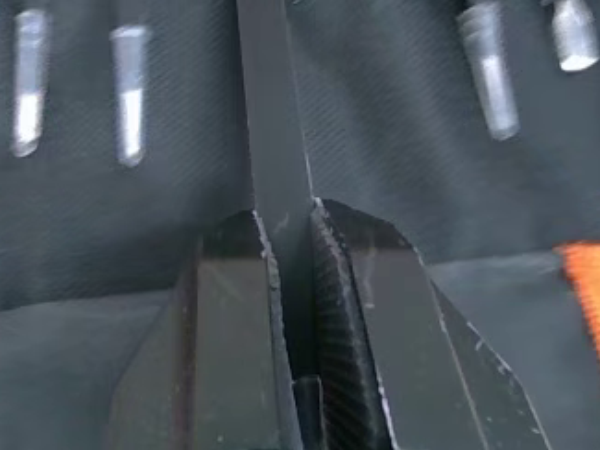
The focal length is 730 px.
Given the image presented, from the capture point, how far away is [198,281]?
0.243 feet

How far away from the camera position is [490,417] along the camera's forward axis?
0.065m

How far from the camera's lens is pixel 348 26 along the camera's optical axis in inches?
5.29

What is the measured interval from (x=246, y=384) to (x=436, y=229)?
0.249ft

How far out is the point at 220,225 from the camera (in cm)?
8.8

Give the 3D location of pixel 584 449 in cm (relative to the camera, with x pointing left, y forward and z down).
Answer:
(-4.2, 11.7, 3.3)

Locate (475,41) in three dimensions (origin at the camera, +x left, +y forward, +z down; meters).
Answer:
(-0.033, 0.138, -0.035)

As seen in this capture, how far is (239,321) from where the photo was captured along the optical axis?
0.227 feet

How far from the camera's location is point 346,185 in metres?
0.130

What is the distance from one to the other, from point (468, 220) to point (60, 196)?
0.071 metres

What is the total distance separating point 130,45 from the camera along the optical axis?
12.6 cm

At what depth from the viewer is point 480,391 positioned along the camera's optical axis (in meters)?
0.067

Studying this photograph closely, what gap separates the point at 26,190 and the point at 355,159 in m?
0.058

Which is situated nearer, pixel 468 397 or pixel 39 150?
pixel 468 397

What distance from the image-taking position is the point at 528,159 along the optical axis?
135mm

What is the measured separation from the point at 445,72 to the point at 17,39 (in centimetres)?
7.9

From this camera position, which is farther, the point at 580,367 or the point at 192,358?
the point at 580,367

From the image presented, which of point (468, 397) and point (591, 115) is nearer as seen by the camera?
point (468, 397)

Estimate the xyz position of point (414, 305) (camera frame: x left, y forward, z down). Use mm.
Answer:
(-11, 72, 8)

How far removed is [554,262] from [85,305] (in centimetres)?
8.0

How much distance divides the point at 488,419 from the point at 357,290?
0.055 feet
